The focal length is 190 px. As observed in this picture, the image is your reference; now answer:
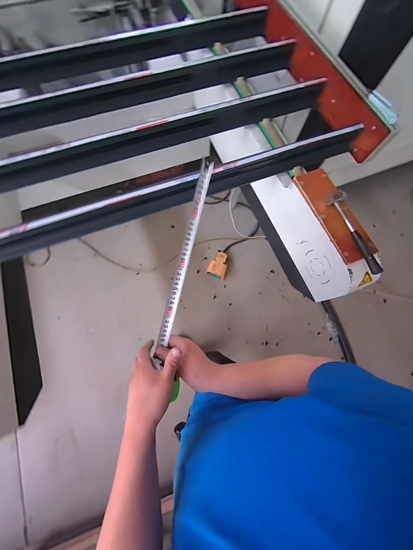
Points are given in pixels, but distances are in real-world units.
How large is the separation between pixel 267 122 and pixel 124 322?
1460mm

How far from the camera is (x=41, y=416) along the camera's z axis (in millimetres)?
1219

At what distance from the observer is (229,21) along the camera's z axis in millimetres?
923

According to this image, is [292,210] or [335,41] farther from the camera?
[335,41]

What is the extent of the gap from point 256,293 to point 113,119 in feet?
4.825

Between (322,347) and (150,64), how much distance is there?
2101 mm

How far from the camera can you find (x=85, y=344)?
1.383m

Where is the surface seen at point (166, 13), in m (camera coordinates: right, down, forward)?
(-0.236, -1.530, 1.139)

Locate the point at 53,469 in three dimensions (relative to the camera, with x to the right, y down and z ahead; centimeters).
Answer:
(-93.5, 119.0, 118.9)

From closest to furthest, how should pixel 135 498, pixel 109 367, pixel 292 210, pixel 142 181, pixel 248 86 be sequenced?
pixel 135 498, pixel 292 210, pixel 248 86, pixel 109 367, pixel 142 181

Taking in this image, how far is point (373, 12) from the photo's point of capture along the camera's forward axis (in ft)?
2.426

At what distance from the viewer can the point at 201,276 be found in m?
1.523

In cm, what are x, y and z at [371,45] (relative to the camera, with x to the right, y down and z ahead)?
(67.1, -93.3, 79.2)

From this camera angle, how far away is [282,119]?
127.1 centimetres

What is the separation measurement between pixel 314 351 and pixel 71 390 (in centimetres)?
169.7

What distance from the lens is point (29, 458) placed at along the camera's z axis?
3.878 ft

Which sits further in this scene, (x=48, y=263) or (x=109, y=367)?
(x=48, y=263)

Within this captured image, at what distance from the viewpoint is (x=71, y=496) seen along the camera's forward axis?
1.154 m

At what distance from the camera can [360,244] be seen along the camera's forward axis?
1.833ft

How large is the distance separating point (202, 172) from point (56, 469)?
184.9cm

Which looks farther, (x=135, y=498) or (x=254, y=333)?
(x=254, y=333)

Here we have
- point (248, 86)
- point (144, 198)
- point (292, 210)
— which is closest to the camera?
point (144, 198)

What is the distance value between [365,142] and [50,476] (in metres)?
2.304
